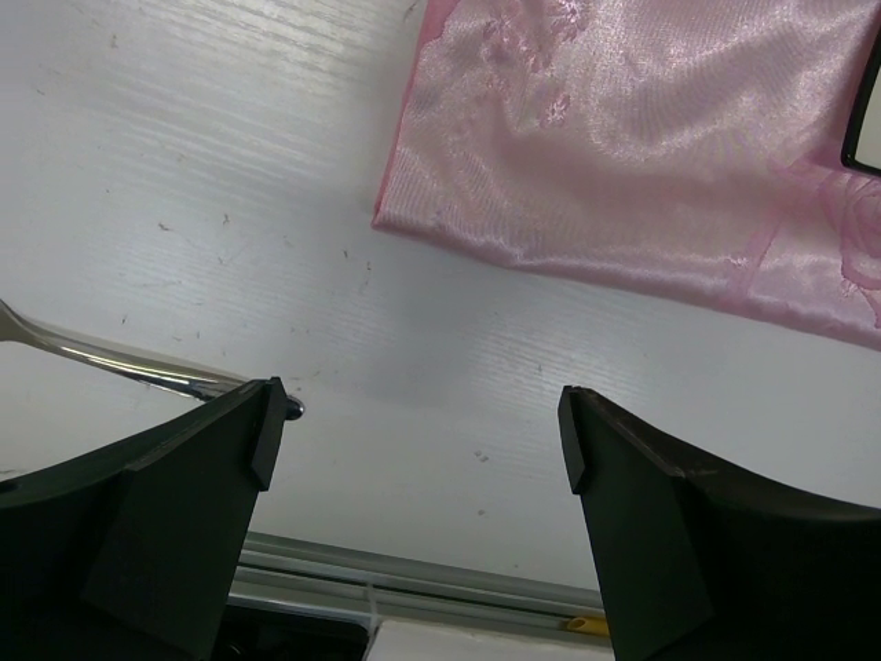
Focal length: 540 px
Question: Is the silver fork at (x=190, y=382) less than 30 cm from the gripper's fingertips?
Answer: yes

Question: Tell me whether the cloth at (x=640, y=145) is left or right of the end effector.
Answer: right

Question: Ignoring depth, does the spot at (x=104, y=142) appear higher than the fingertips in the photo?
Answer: yes

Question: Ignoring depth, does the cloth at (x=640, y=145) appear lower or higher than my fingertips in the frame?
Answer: higher

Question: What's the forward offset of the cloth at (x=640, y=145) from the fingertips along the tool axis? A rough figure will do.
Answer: 12 cm

